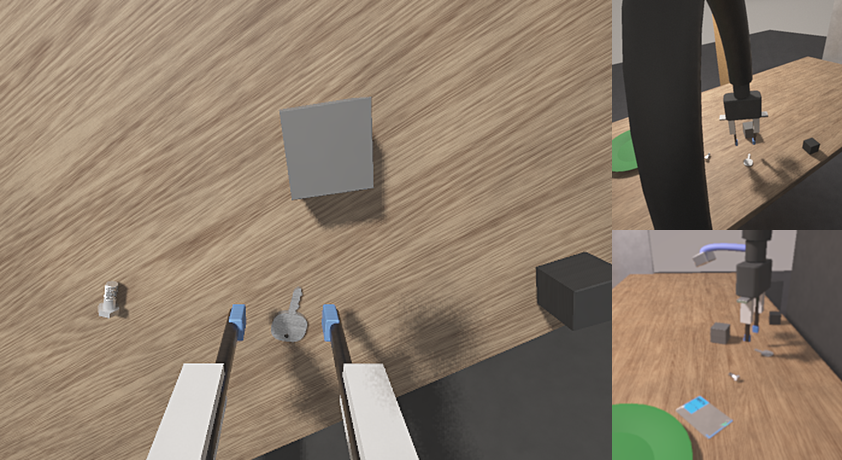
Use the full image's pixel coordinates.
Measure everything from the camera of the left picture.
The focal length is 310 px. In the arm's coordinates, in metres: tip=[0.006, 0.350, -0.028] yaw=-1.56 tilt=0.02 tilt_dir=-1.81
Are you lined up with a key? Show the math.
Key: at (289, 321)
Going straight down, the gripper lands at: (283, 279)
Gap right in the image: about 0.006 m
Gap up in the image: about -0.036 m
Image right, in the arm's axes = (cos(yaw), sin(yaw)) = (cos(-1.56), sin(-1.56)) = (0.011, -1.000)
Image up, in the arm's axes = (-sin(yaw), cos(yaw)) = (1.000, 0.011)
Move = gap right * image right + gap up * image up = 0.006 * (0.011, -1.000) + (-0.036) * (1.000, 0.011) = (-0.036, -0.006) m
Goal = tip + move = (0.006, 0.350) + (-0.036, -0.006) = (-0.030, 0.344) m
Distance to move = sqrt((-0.036)^2 + (-0.006)^2) = 0.036 m
Lined up (within 0.02 m)? 0.036 >= 0.02, so no
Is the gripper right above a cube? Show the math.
Cube: at (581, 290)
Going straight down, the gripper lands at: (283, 279)
Gap right in the image: about 0.188 m
Gap up in the image: about 0.010 m, after correcting for the viewing angle (in raw pixels, the point is below the landing spot)
Image right, in the arm's axes = (cos(yaw), sin(yaw)) = (cos(-1.56), sin(-1.56)) = (0.011, -1.000)
Image up, in the arm's axes = (-sin(yaw), cos(yaw)) = (1.000, 0.011)
Move = gap right * image right + gap up * image up = 0.188 * (0.011, -1.000) + 0.010 * (1.000, 0.011) = (0.012, -0.188) m
Goal = tip + move = (0.006, 0.350) + (0.012, -0.188) = (0.018, 0.162) m
Distance to move = sqrt(0.012^2 + (-0.188)^2) = 0.188 m
Lined up (within 0.02 m)? 0.188 >= 0.02, so no
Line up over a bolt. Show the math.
Bolt: at (109, 301)
Going straight down, the gripper lands at: (283, 279)
Gap right in the image: about -0.121 m
Gap up in the image: about -0.012 m
Image right, in the arm's axes = (cos(yaw), sin(yaw)) = (cos(-1.56), sin(-1.56)) = (0.011, -1.000)
Image up, in the arm's axes = (-sin(yaw), cos(yaw)) = (1.000, 0.011)
Move = gap right * image right + gap up * image up = -0.121 * (0.011, -1.000) + (-0.012) * (1.000, 0.011) = (-0.013, 0.121) m
Goal = tip + move = (0.006, 0.350) + (-0.013, 0.121) = (-0.007, 0.471) m
Distance to move = sqrt((-0.013)^2 + 0.121^2) = 0.122 m
Lined up already (within 0.02 m)? 0.122 >= 0.02, so no
